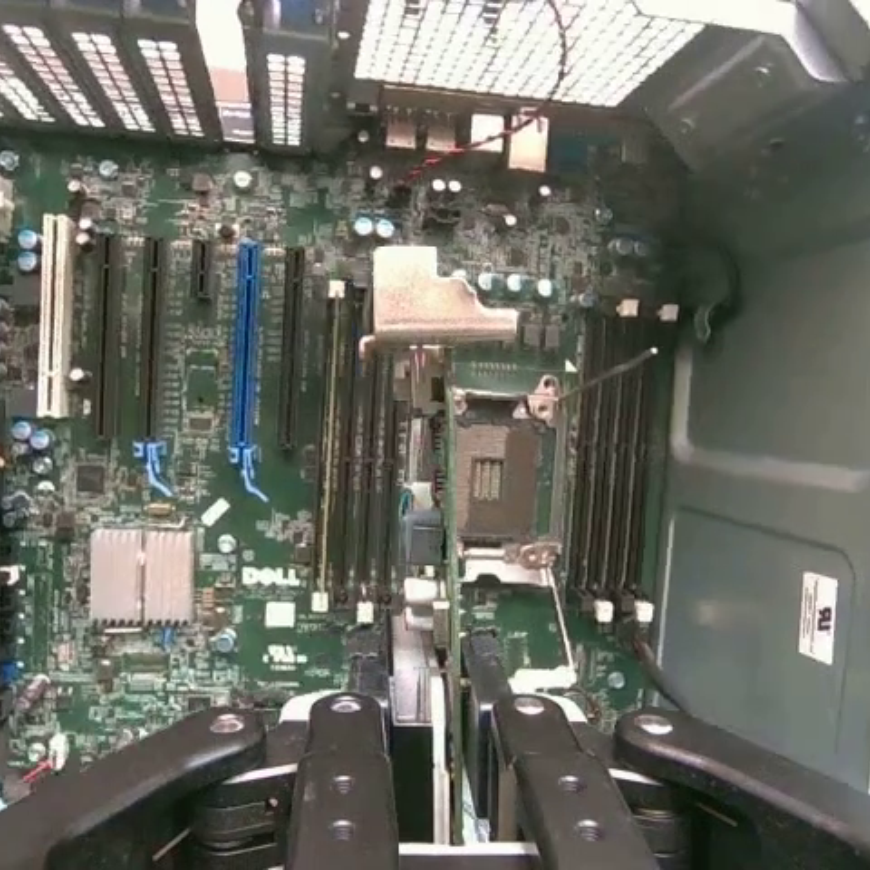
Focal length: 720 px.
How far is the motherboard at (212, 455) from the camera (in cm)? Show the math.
True size: about 26.0 cm
Opposite edges: (9, 454), (580, 458)
Size in the image = sqrt((580 - 9)^2 + (458 - 454)^2) = 571 px
Depth = focal length * true size / size in the image = 720 * 26.0 / 571 = 32.8 cm
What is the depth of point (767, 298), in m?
0.29
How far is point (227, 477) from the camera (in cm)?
32.5
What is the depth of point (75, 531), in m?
0.32
